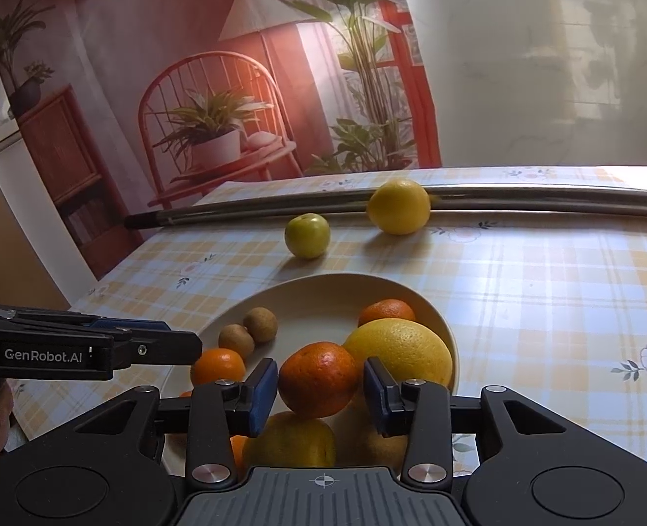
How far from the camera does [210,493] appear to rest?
0.050m

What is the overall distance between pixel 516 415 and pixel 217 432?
2.81 inches

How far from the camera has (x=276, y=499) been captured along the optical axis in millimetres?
50

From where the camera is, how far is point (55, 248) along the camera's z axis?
90.8 centimetres

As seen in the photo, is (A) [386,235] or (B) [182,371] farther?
(A) [386,235]

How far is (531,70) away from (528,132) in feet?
0.823

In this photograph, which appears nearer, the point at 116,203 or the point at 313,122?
the point at 116,203

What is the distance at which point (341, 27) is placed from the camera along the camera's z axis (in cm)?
93.6

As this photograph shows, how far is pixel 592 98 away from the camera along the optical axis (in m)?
1.003

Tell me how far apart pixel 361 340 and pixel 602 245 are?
0.838 feet

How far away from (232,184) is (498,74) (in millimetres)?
1073

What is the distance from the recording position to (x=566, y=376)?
0.185 m

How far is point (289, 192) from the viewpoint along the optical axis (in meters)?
0.574

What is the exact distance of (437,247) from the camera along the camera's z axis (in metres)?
0.341

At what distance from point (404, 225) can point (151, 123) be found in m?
0.836

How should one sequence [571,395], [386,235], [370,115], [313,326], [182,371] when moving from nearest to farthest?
1. [571,395]
2. [182,371]
3. [313,326]
4. [386,235]
5. [370,115]

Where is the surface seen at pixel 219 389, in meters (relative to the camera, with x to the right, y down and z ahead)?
(-0.028, 0.034, 0.093)

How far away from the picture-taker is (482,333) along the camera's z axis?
24.1 centimetres

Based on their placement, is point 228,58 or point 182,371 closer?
point 182,371

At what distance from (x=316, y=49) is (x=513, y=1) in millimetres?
758

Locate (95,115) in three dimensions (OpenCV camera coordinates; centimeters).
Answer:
(-61.9, -41.0, 80.7)

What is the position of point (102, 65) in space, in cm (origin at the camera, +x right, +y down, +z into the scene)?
(-59.2, -54.0, 75.6)

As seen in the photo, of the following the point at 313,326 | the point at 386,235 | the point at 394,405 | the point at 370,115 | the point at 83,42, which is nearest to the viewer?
the point at 394,405
